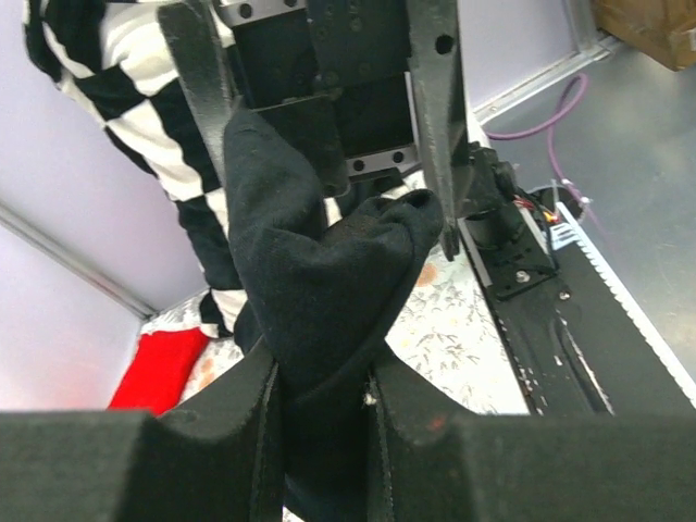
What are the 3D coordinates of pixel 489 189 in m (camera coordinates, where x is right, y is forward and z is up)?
(0.152, 0.507, 0.076)

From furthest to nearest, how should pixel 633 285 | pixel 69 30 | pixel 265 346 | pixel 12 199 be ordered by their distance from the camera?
pixel 12 199, pixel 69 30, pixel 633 285, pixel 265 346

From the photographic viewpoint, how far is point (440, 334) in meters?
0.581

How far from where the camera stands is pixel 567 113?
0.699m

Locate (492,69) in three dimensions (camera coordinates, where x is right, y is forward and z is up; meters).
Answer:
(0.243, 0.796, 0.324)

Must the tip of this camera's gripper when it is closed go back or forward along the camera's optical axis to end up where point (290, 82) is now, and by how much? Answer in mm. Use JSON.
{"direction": "forward", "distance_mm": 66}

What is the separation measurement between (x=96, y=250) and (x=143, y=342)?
8.62 inches

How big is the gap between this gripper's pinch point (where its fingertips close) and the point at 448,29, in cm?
12.0

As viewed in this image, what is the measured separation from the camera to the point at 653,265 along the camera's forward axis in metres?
0.488

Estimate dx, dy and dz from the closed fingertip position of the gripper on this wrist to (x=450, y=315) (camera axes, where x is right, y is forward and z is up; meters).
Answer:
(0.135, 0.441, -0.049)

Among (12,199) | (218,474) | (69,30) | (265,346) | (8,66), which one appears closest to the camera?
(218,474)

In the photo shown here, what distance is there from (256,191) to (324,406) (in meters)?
0.051

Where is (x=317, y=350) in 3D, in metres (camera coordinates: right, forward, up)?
(-0.007, 0.101, -0.019)

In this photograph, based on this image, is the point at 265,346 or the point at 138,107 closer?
the point at 265,346

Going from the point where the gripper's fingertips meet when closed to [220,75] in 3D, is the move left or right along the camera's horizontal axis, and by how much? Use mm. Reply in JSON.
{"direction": "left", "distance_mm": 44}

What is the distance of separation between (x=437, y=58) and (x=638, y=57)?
68.1 cm

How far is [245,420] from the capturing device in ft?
0.230

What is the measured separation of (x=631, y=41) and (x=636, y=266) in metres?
0.407

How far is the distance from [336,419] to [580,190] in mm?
588

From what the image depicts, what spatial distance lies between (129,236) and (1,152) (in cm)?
26.1

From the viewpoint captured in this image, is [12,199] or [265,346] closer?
[265,346]

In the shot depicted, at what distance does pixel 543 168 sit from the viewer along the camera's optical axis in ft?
2.157

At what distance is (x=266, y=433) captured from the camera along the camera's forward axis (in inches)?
3.39

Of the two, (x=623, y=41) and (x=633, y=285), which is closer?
(x=633, y=285)

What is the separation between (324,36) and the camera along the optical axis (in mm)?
195

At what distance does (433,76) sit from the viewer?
176 millimetres

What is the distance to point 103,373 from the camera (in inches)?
36.08
